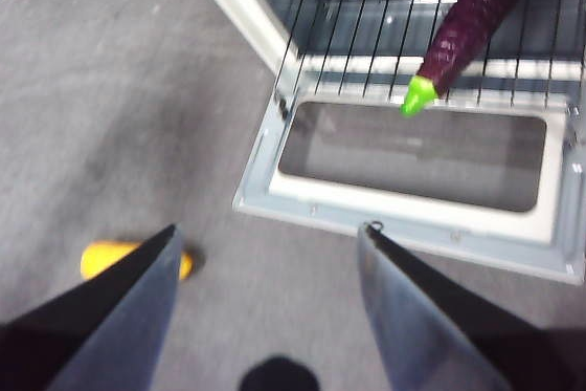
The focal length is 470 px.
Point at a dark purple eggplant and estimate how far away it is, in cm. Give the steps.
Pixel: (474, 16)
Edge pixels: (443, 17), (488, 40)
Size in pixels = √((488 - 443)² + (40 - 17)²) = 51 px
True size ≈ 3.7 cm
Depth = focal length · true size / size in pixels = 470 · 3.7 / 51 = 34.1 cm
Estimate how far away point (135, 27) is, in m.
0.69
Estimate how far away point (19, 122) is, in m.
0.70
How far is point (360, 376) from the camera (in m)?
0.39
